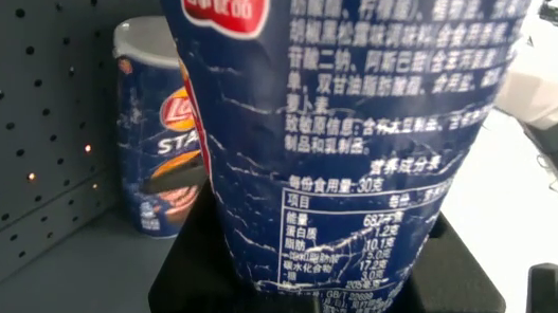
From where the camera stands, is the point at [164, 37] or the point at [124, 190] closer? The point at [164, 37] is closest.
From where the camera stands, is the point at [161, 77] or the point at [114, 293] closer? The point at [161, 77] is closest.
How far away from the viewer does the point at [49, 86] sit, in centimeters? Around 22.9 cm.
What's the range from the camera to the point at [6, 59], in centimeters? About 20.0 cm.
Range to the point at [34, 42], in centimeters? Estimated at 20.8 cm.
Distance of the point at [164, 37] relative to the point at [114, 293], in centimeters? I'd say 21.8 cm.
